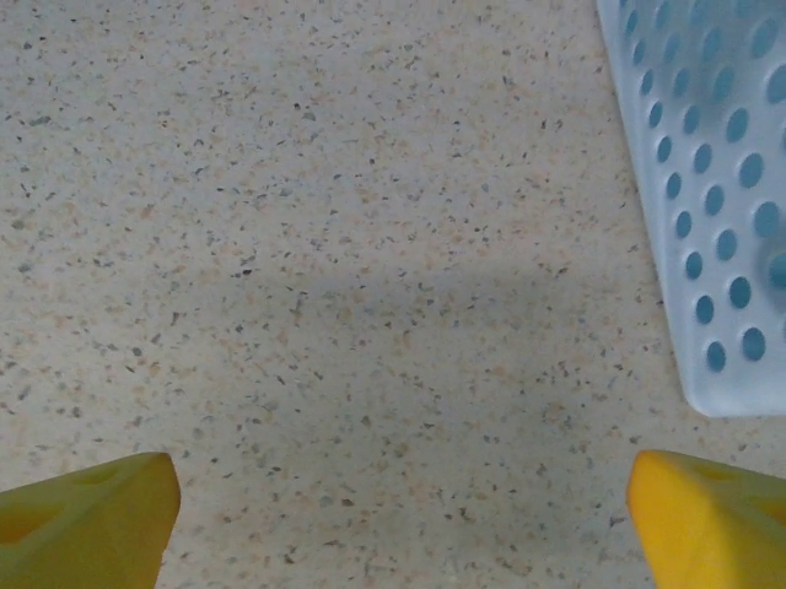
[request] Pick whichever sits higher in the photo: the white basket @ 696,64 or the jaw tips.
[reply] the white basket @ 696,64
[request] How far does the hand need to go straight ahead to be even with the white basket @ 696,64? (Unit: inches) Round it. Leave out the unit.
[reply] 4
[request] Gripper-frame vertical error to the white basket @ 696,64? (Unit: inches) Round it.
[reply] up: 3
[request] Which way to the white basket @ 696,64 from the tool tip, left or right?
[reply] right
